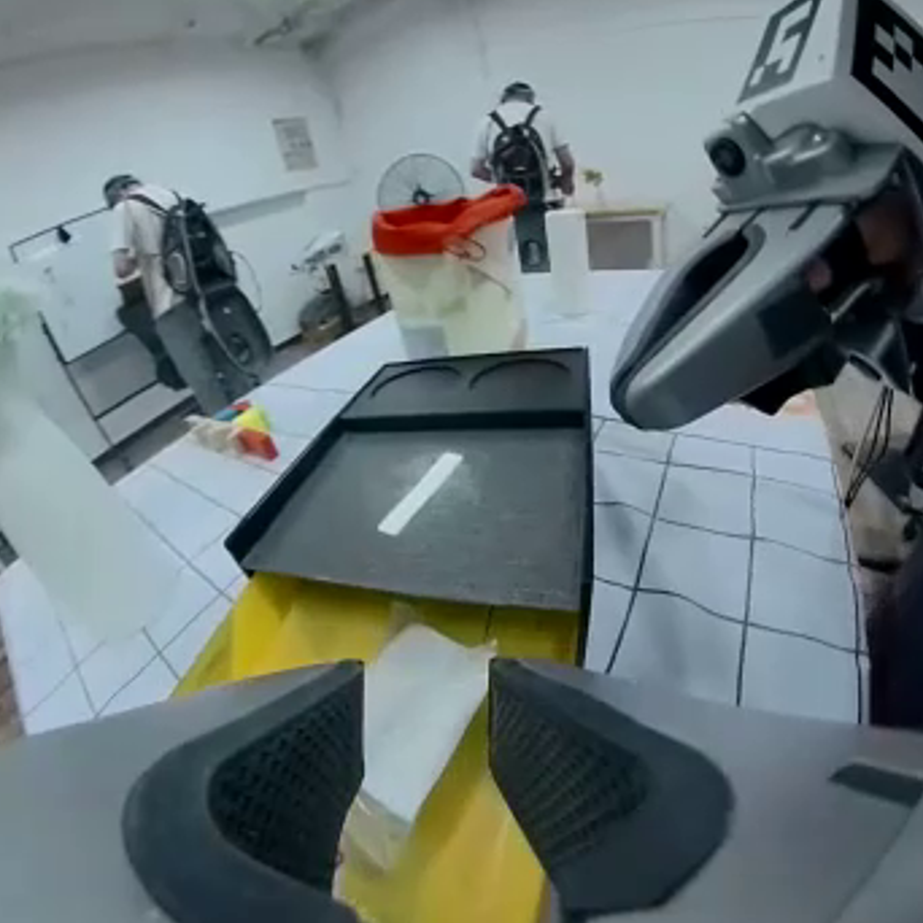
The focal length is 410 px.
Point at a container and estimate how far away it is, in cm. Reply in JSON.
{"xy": [449, 260], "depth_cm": 43.2}
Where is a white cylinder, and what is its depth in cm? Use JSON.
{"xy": [568, 228], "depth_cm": 58.5}
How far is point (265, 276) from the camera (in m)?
3.581
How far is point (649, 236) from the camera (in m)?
2.441
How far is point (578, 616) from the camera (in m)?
0.164
